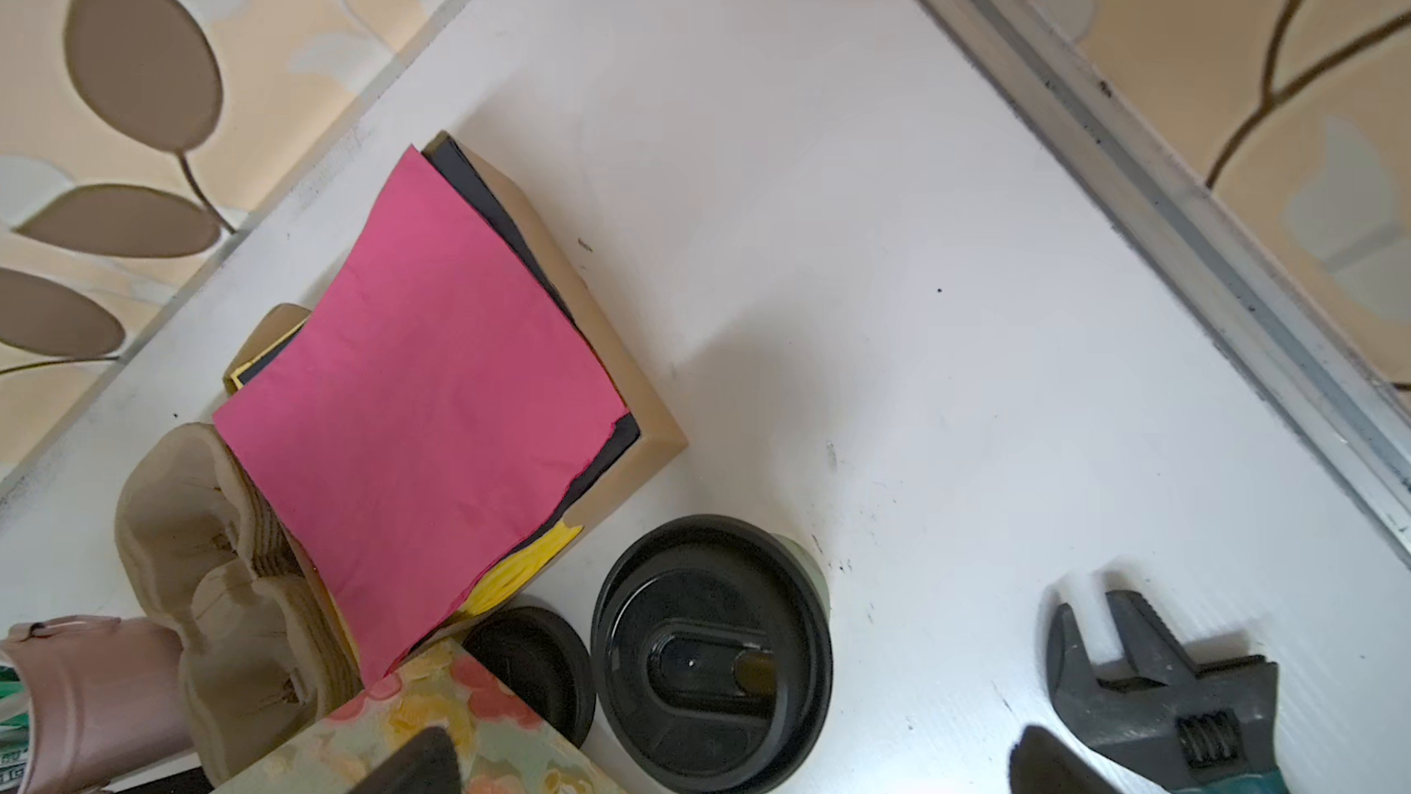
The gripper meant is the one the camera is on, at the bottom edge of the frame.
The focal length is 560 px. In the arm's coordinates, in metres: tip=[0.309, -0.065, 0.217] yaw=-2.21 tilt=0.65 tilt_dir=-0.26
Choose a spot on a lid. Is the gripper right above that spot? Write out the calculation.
Lid: at (712, 645)
Spot straight below the gripper: (802, 644)
Error right in the image ≈ -0.030 m
Error up in the image ≈ -0.001 m
Image right, in the arm's axes = (cos(yaw), sin(yaw)) = (cos(-2.21), sin(-2.21)) = (-0.597, -0.803)
Image up, in the arm's axes = (-sin(yaw), cos(yaw)) = (0.803, -0.597)
Move = error right · image right + error up · image up = -0.030 · (-0.597, -0.803) + (-0.001) · (0.803, -0.597) = (0.017, 0.025) m
Target = tip + move = (0.309, -0.065) + (0.017, 0.025) = (0.326, -0.040) m
Length of the move = √(0.017² + 0.025²) = 0.030 m
Lined up (within 0.02 m)? 0.030 ≥ 0.02, so no
